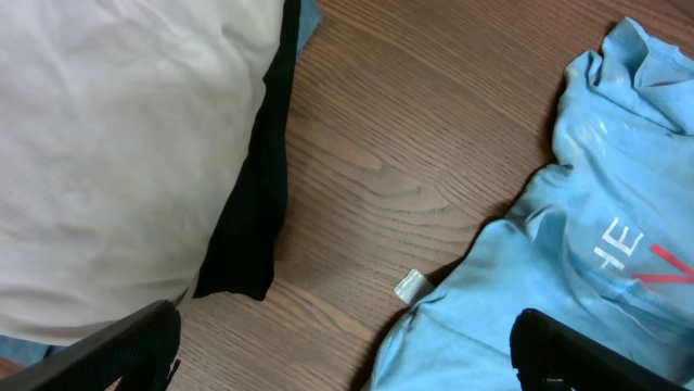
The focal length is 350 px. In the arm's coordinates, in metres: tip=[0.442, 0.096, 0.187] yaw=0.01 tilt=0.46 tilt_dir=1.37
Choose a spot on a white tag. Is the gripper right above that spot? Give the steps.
White tag: at (415, 287)
Where the gripper would land: (321, 236)
Offset right in the image: about 0.079 m
Offset up in the image: about -0.042 m
Image right, in the arm's axes = (cos(yaw), sin(yaw)) = (cos(0.01), sin(0.01)) = (1.000, 0.010)
Image up, in the arm's axes = (-sin(yaw), cos(yaw)) = (-0.010, 1.000)
Move = offset right * image right + offset up * image up = 0.079 * (1.000, 0.010) + (-0.042) * (-0.010, 1.000) = (0.079, -0.041) m
Target = tip + move = (0.442, 0.096) + (0.079, -0.041) = (0.521, 0.055) m
Distance to move = sqrt(0.079^2 + (-0.041)^2) = 0.089 m
Lined up (within 0.02 m)? 0.089 >= 0.02, so no
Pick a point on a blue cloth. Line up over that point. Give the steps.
Blue cloth: at (583, 256)
Where the gripper would land: (321, 236)
Offset right in the image: about 0.229 m
Offset up in the image: about -0.017 m
Image right, in the arm's axes = (cos(yaw), sin(yaw)) = (cos(0.01), sin(0.01)) = (1.000, 0.010)
Image up, in the arm's axes = (-sin(yaw), cos(yaw)) = (-0.010, 1.000)
Move = offset right * image right + offset up * image up = 0.229 * (1.000, 0.010) + (-0.017) * (-0.010, 1.000) = (0.229, -0.015) m
Target = tip + move = (0.442, 0.096) + (0.229, -0.015) = (0.671, 0.081) m
Distance to move = sqrt(0.229^2 + (-0.015)^2) = 0.229 m
Lined up before moving (within 0.02 m)? 0.229 >= 0.02, so no
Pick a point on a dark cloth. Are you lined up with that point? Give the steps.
Dark cloth: at (236, 272)
Where the gripper would land: (321, 236)
Offset right in the image: about -0.056 m
Offset up in the image: about -0.015 m
Image right, in the arm's axes = (cos(yaw), sin(yaw)) = (cos(0.01), sin(0.01)) = (1.000, 0.010)
Image up, in the arm's axes = (-sin(yaw), cos(yaw)) = (-0.010, 1.000)
Move = offset right * image right + offset up * image up = -0.056 * (1.000, 0.010) + (-0.015) * (-0.010, 1.000) = (-0.056, -0.016) m
Target = tip + move = (0.442, 0.096) + (-0.056, -0.016) = (0.386, 0.080) m
Distance to move = sqrt((-0.056)^2 + (-0.016)^2) = 0.058 m
Lined up (within 0.02 m)? 0.058 >= 0.02, so no
